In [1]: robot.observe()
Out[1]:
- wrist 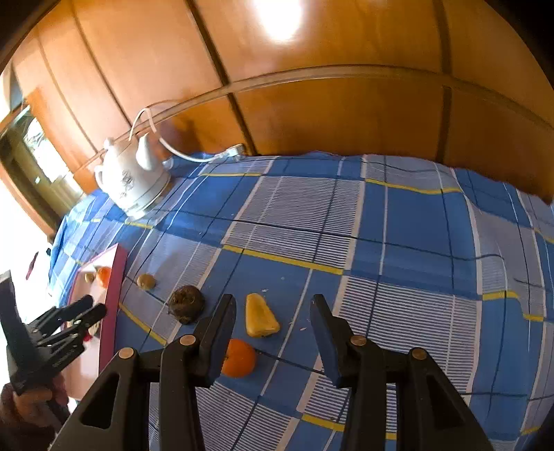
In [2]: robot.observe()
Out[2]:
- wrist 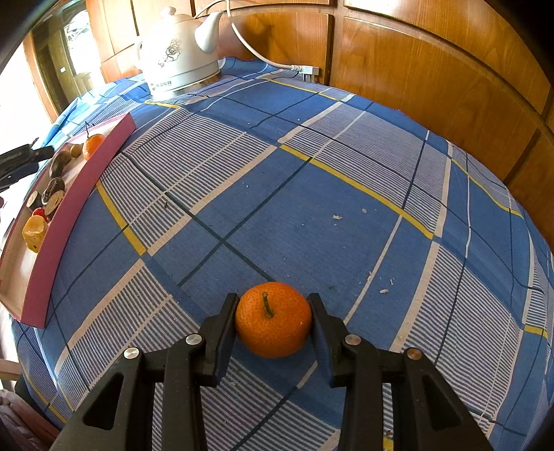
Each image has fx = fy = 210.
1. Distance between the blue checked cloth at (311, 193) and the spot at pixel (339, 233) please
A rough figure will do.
4 centimetres.
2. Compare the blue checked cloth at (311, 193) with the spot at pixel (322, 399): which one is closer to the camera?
The spot at pixel (322, 399).
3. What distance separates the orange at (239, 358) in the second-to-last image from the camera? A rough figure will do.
17 centimetres.
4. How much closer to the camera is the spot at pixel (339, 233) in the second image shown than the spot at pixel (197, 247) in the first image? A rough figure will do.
16 centimetres.
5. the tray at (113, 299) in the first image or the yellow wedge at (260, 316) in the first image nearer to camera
The yellow wedge.
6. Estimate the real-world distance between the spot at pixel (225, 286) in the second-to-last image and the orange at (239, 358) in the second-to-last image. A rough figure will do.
10 centimetres.
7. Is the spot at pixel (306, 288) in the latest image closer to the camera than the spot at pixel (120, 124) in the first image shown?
Yes.
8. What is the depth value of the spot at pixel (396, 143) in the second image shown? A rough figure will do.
20 centimetres.
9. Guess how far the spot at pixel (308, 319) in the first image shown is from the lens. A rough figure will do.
21 centimetres.
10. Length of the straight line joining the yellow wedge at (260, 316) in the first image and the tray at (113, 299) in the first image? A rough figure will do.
27 centimetres.
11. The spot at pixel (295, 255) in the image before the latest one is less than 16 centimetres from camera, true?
No.
